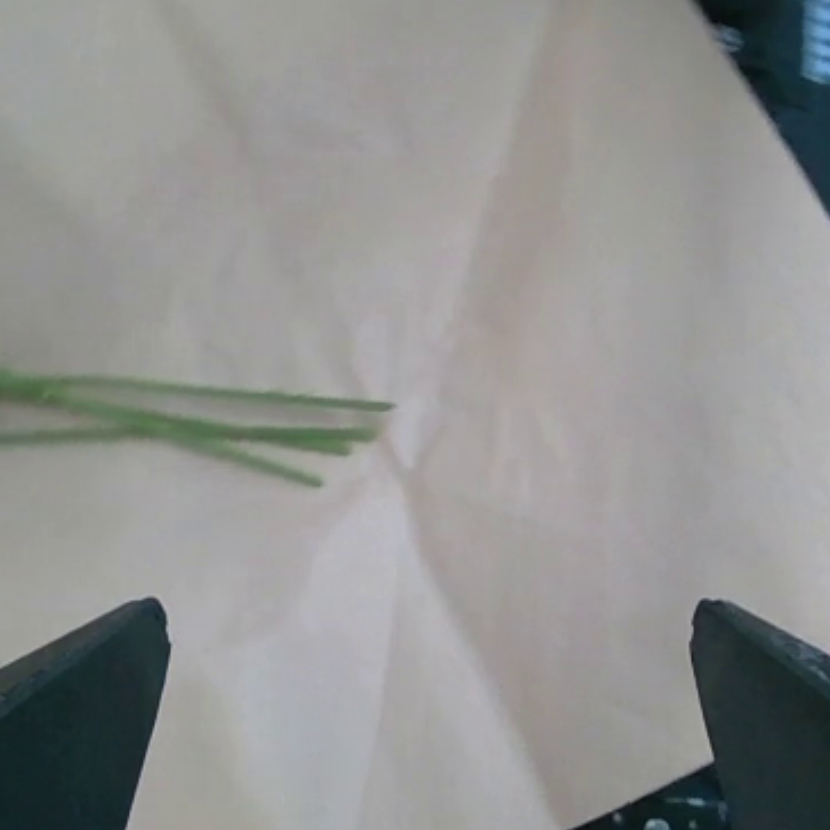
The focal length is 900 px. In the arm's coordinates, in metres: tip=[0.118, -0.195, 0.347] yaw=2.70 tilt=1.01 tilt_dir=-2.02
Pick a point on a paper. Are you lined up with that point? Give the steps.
Paper: at (483, 194)
Going straight down, the gripper lands at: (432, 628)
Offset right in the picture ~ 0.029 m
Offset up in the picture ~ 0.243 m
Picture right, in the arm's axes = (cos(yaw), sin(yaw)) = (cos(2.70), sin(2.70)) = (-0.904, 0.427)
Picture up, in the arm's axes = (-sin(yaw), cos(yaw)) = (-0.427, -0.904)
Move = offset right * picture right + offset up * picture up = 0.029 * (-0.904, 0.427) + 0.243 * (-0.427, -0.904) = (-0.130, -0.207) m
New position = tip + move = (0.118, -0.195) + (-0.130, -0.207) = (-0.012, -0.402) m
Distance to move = sqrt((-0.130)**2 + (-0.207)**2) = 0.244 m
Lined up (within 0.02 m)? 0.244 >= 0.02, so no
